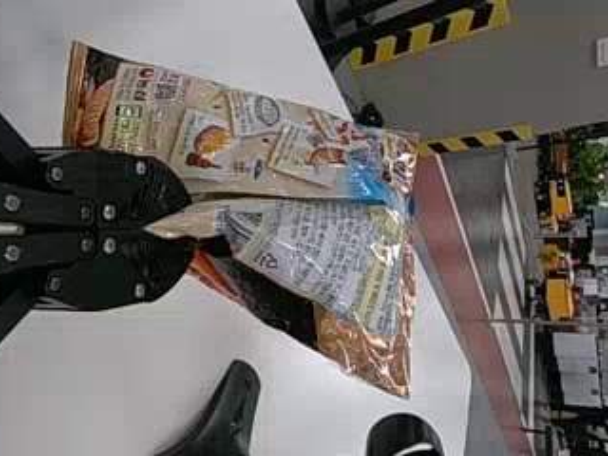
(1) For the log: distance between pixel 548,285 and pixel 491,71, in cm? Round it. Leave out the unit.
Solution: 512
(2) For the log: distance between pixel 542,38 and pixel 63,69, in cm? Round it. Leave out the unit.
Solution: 209
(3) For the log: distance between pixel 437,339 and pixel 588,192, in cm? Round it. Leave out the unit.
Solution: 568
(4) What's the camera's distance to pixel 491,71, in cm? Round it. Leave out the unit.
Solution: 196
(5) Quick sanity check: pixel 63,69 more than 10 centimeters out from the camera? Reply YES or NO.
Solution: YES
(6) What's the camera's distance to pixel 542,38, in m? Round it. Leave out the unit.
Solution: 1.79
